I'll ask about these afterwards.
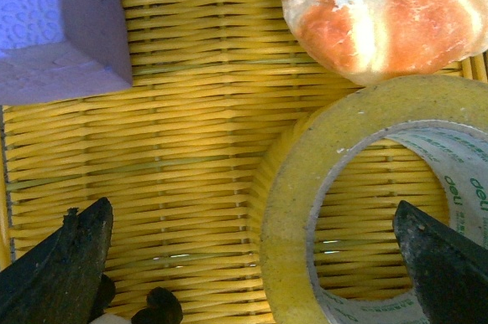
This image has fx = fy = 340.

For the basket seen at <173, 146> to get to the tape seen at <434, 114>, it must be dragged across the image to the right.
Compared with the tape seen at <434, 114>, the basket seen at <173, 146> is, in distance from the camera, farther.
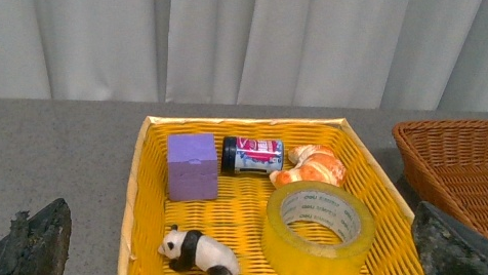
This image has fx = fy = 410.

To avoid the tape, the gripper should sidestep left.
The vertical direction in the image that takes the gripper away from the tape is up.
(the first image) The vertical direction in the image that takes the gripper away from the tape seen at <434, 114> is down.
